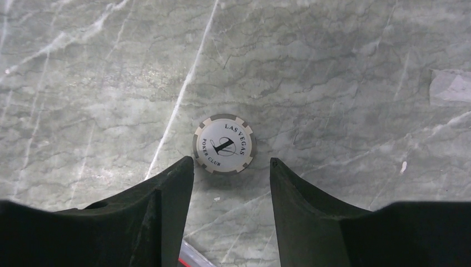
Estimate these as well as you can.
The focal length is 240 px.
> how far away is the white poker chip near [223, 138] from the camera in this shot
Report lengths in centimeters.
About 15.4 centimeters.
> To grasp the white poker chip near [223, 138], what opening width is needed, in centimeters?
It's about 4.0 centimeters across.
